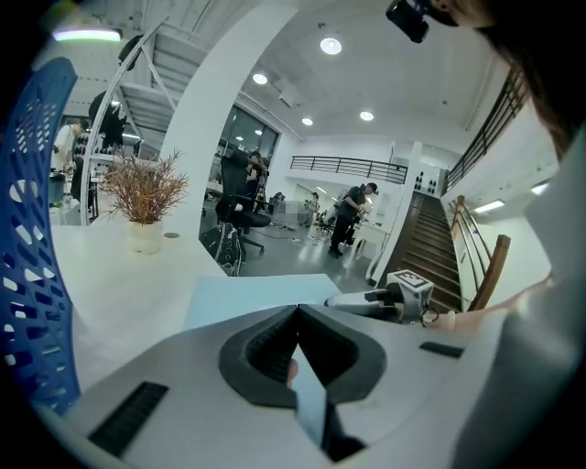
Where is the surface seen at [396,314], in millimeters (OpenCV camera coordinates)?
(152, 119, 164)

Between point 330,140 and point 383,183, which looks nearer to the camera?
point 383,183

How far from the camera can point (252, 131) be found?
550.5 centimetres

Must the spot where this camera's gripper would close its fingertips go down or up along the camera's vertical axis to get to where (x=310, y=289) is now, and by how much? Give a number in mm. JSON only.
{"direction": "down", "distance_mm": 38}

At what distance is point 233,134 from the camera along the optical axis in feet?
16.361

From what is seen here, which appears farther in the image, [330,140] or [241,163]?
[330,140]

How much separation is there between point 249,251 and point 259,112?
271.90 inches

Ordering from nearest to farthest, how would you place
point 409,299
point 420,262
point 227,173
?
point 409,299, point 227,173, point 420,262

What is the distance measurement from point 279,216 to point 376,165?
15.463ft

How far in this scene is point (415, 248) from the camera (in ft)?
7.002

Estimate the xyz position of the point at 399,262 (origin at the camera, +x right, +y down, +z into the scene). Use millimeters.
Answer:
(1348, 348, 1524)

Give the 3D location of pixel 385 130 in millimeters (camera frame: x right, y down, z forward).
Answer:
(3924, -4566, 4486)

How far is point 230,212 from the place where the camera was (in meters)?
1.267

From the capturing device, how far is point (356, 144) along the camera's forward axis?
5431mm

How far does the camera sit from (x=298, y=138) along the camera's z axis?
687.7 centimetres

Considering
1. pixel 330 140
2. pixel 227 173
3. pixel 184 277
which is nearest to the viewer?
pixel 184 277

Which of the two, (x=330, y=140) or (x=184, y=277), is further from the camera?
(x=330, y=140)

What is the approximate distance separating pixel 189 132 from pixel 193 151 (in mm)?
94

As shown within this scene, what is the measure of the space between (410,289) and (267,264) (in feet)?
4.681

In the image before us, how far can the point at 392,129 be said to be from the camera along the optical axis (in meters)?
4.299

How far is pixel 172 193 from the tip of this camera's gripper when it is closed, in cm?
39.6

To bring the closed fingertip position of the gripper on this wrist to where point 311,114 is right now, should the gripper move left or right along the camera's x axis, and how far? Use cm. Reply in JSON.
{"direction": "right", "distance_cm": 74.7}

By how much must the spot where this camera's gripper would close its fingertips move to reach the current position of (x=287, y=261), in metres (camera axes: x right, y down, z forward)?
(-0.115, 0.281, 1.645)

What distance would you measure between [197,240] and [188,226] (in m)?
0.235

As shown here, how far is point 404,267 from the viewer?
6.370ft

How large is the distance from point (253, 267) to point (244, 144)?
6486 millimetres

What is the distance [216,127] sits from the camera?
20.68 inches
